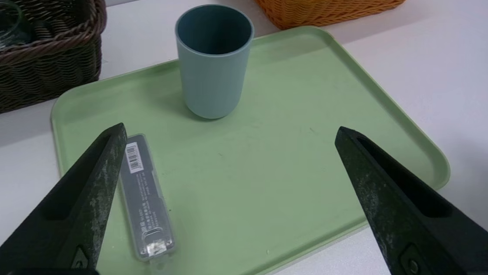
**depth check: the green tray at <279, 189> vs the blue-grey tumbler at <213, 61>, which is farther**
The green tray is more distant.

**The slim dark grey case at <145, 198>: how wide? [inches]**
Maybe 1.4 in.

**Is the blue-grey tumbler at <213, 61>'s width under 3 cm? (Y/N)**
N

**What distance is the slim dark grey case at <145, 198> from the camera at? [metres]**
0.264 m from the camera.

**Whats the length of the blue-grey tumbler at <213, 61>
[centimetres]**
Roughly 11.4 cm.

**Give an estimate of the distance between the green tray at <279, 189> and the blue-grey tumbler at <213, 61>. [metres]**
Straight line: 0.143 m.

